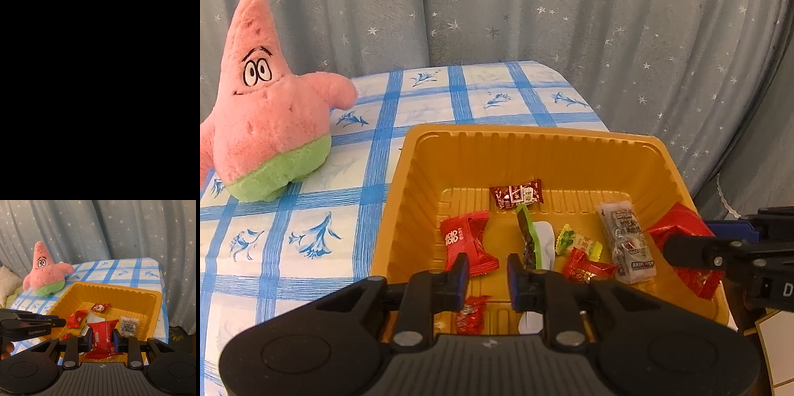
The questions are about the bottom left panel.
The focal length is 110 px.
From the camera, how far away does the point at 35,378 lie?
0.039 m

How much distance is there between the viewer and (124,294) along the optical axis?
279 millimetres

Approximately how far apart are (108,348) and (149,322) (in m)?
0.126

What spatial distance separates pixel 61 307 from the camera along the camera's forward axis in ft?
1.080

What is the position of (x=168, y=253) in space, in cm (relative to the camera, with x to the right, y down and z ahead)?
(37.8, -25.0, 49.2)

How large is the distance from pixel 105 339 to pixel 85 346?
0.041 metres

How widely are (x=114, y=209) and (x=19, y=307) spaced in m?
0.748

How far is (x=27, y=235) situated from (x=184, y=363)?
1076 mm

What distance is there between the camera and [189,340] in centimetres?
74.8

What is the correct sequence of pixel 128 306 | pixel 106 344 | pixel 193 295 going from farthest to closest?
pixel 193 295, pixel 128 306, pixel 106 344

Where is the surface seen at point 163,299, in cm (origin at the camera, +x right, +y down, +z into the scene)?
(20.0, 0.2, 30.8)

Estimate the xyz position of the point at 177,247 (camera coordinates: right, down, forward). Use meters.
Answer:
(0.437, -0.290, 0.470)

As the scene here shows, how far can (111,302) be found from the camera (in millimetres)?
321

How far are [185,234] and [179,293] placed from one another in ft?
1.389

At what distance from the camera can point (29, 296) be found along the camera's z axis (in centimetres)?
57.9

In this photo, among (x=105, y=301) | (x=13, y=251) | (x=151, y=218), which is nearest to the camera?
(x=105, y=301)

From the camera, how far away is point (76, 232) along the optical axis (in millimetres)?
650

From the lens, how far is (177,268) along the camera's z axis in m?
0.556

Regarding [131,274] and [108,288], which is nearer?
[108,288]

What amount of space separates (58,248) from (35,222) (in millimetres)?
288

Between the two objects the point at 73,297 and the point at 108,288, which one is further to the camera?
the point at 73,297

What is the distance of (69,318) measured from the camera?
0.316 m

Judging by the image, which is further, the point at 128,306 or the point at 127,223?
the point at 127,223
